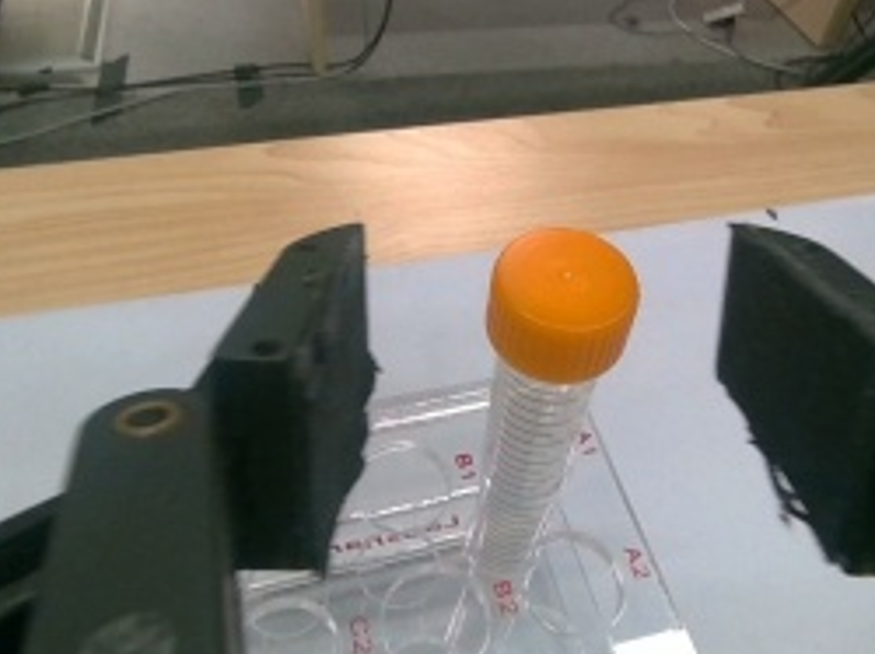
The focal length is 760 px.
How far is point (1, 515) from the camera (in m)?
0.197
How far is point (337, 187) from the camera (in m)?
0.323
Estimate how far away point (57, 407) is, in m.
0.219
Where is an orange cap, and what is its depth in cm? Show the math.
Location: (565, 281)
Edge pixels: (542, 379), (579, 234)
Size in the image = √((579 − 542)² + (379 − 234)²) = 150 px
Real size ≈ 2.2 cm
Depth = focal length × real size ÷ size in the image = 760 × 2.2 ÷ 150 = 11.1 cm
